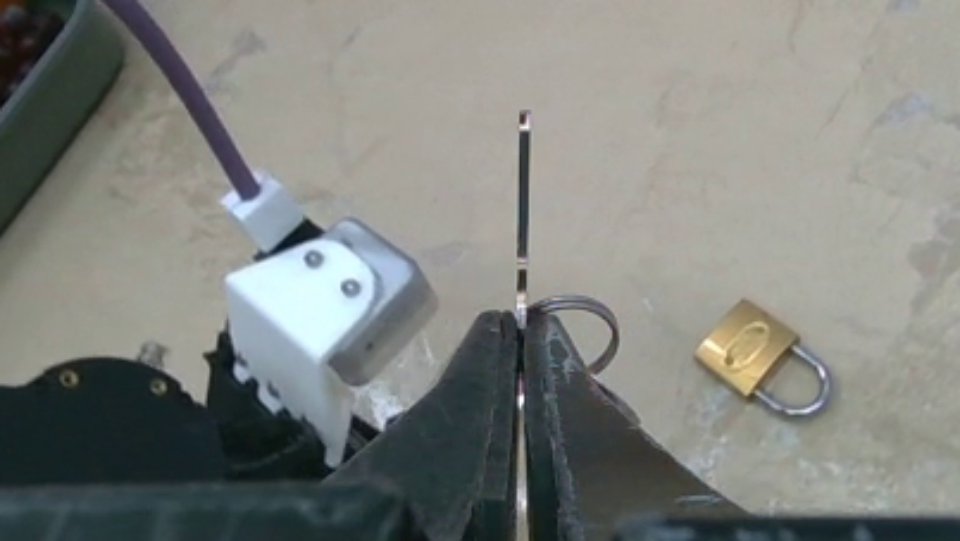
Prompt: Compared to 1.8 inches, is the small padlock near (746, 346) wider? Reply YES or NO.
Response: NO

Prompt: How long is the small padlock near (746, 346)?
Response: 2.2 inches.

